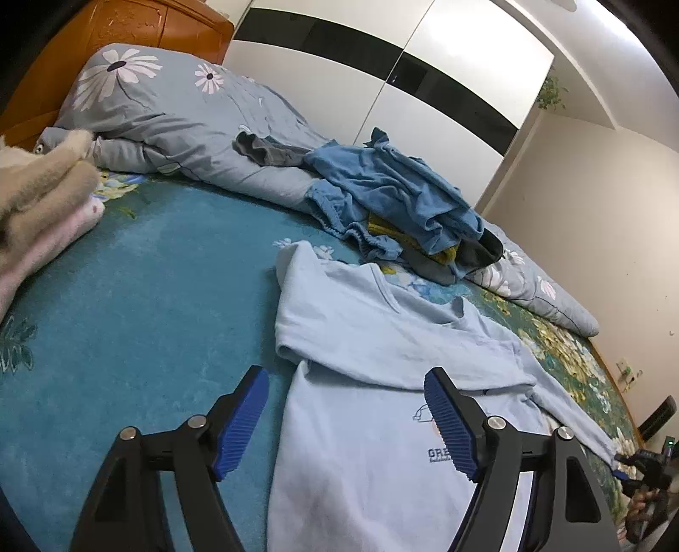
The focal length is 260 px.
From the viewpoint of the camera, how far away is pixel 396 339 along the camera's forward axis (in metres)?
0.263

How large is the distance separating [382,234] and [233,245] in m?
0.246

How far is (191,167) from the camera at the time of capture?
336mm

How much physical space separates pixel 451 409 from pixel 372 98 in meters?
1.764

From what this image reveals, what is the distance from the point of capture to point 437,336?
299 mm

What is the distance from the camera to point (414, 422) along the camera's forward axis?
19.0 cm

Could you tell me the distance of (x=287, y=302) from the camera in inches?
8.19

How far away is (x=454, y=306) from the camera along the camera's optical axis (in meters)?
0.361

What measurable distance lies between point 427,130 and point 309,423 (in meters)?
1.820

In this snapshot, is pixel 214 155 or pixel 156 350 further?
pixel 214 155

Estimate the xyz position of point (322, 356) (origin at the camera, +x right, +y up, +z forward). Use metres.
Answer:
(-0.016, -0.043, 0.192)

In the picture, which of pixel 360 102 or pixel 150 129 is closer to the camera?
pixel 150 129

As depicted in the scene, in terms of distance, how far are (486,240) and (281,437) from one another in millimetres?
504

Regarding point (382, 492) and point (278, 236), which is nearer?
point (382, 492)

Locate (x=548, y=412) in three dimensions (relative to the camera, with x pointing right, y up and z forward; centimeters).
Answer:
(29.9, -16.5, 26.6)

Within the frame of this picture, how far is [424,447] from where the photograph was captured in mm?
173

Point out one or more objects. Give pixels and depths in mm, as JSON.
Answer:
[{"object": "pale blue sweatshirt", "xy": [366, 445], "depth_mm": 161}, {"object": "teal bed cover", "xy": [149, 317], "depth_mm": 166}]

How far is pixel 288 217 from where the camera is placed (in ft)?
1.315
